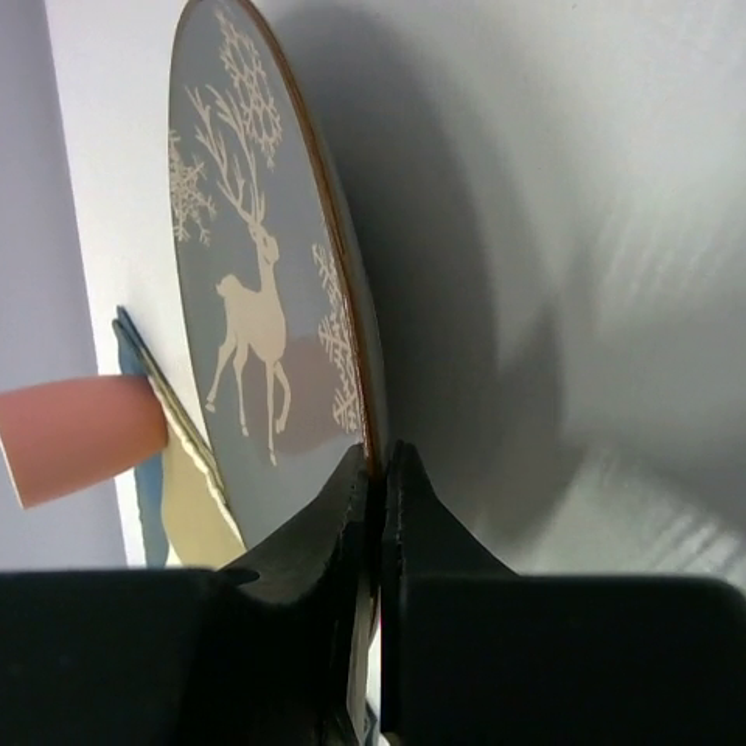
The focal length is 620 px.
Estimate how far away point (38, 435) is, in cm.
39.6
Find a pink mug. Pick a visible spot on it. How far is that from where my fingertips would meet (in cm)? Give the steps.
Where the fingertips would meet: at (385, 457), depth ~ 14.9 cm
Pink mug: at (70, 434), depth ~ 40.9 cm
Forward = object depth - fingertip depth = 40.9 - 14.9 = 26.0 cm
Right of the fingertips ~ -22.0 cm
Down from the fingertips ~ 1.9 cm
Straight-line distance = sqrt(forward**2 + right**2 + down**2) = sqrt(26.0**2 + (-22.0)**2 + 1.9**2) = 34.1 cm
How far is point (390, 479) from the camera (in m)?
0.12
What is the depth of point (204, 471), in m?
0.39
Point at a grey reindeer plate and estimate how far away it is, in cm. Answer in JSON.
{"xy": [277, 310], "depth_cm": 20.2}
